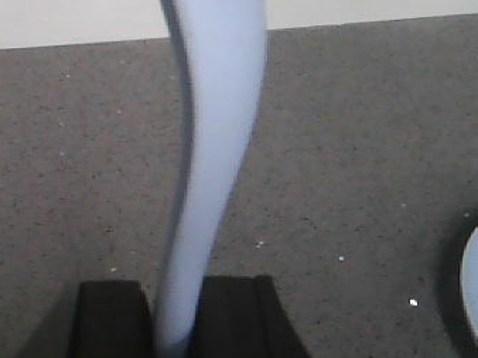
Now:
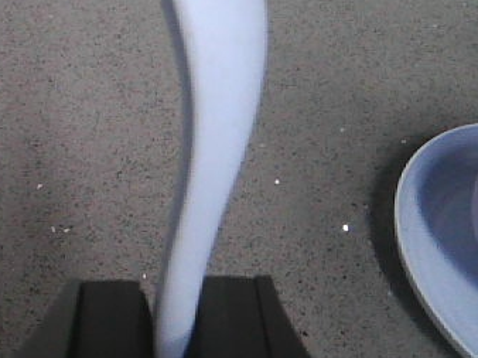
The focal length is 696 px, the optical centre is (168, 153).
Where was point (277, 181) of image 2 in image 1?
[342, 258]
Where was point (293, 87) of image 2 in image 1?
[352, 165]
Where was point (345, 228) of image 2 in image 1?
[413, 302]
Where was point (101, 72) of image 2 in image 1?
[167, 160]
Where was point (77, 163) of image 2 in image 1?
[147, 246]
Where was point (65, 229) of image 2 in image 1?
hidden
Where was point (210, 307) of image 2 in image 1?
on the gripper
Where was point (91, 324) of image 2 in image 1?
on the gripper
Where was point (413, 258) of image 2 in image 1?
out of view
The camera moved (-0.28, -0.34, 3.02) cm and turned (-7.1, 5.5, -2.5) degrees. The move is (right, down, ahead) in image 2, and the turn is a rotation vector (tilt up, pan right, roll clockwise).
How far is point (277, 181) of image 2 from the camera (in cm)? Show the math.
In image 1: (342, 258)
Lens distortion: small
With the camera's turn undone = (342, 258) rotated by (7.1, -5.5, 2.5) degrees = (268, 176)
Parallax in x = 268 - 277 = -9 px, too small to triangulate
Depth: about 47.9 cm
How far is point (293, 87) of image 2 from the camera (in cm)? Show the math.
In image 1: (352, 165)
Lens distortion: small
With the camera's turn undone = (352, 165) rotated by (7.1, -5.5, 2.5) degrees = (284, 86)
Parallax in x = 284 - 293 = -9 px, too small to triangulate
Depth: about 54.6 cm
